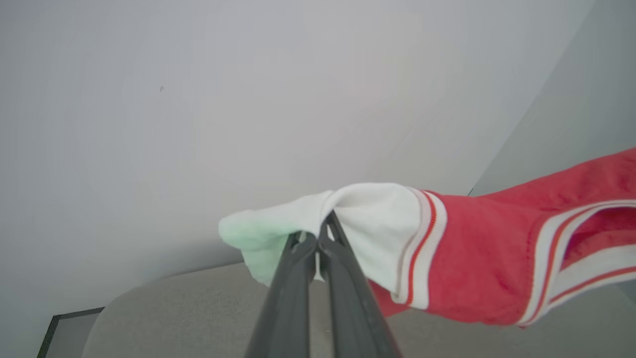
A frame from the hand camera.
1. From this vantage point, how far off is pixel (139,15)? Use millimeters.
~294 mm.
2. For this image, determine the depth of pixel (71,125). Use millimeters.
~362 mm.
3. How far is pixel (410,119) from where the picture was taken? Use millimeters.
~496 mm.
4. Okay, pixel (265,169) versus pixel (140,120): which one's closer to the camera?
Pixel (140,120).
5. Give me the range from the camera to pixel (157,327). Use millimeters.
~398 mm.
